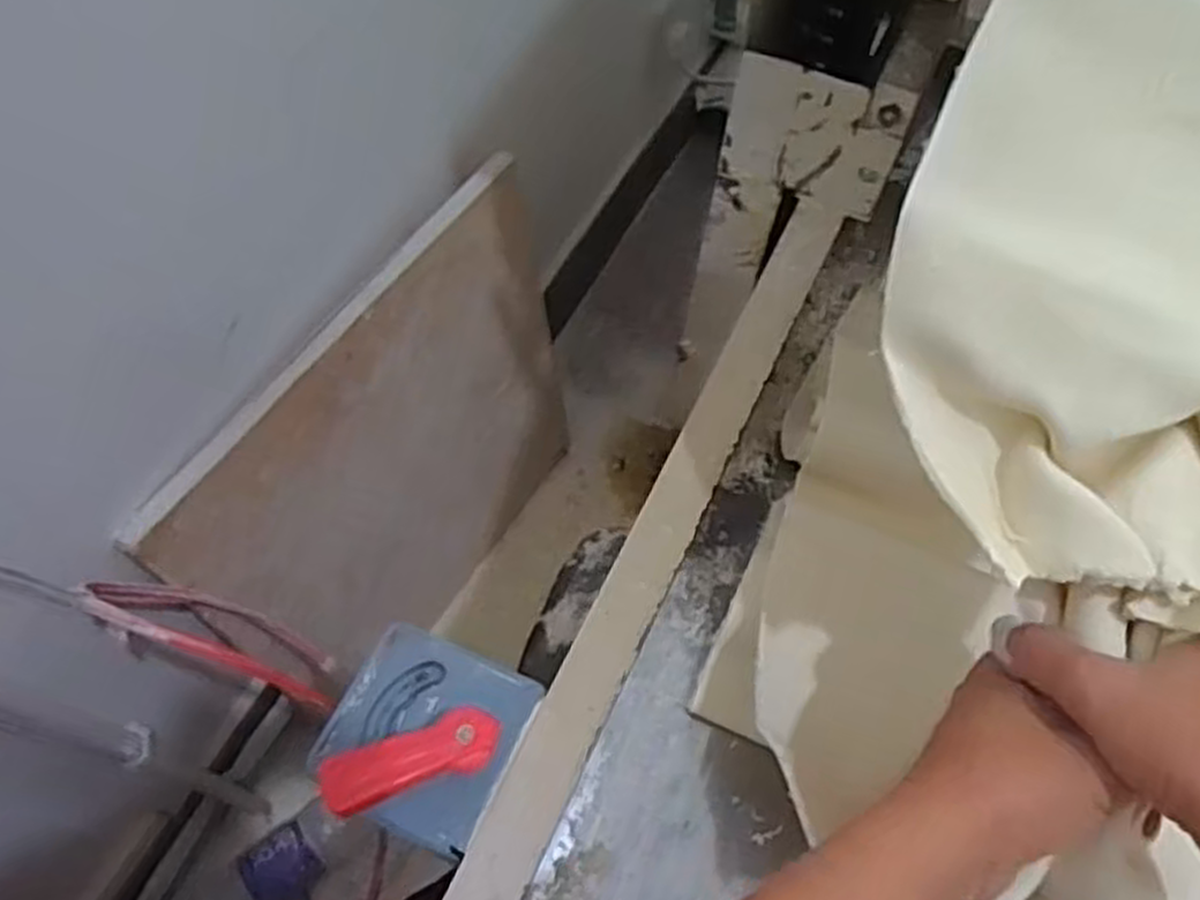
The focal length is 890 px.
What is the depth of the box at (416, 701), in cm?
43.4
